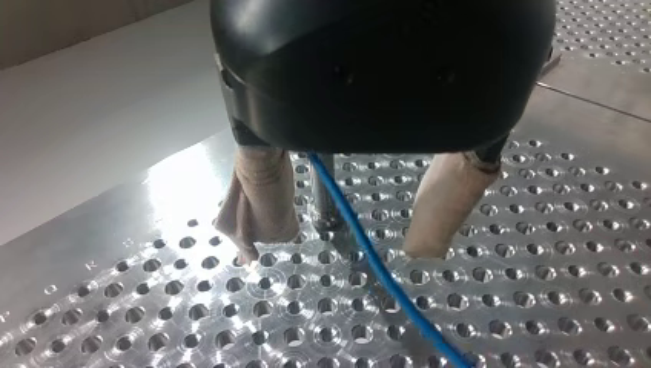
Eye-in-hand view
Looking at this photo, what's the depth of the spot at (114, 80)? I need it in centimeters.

188cm

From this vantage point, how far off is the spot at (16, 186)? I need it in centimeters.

140cm

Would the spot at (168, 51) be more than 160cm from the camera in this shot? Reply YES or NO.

YES

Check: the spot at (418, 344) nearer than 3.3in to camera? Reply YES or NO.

NO

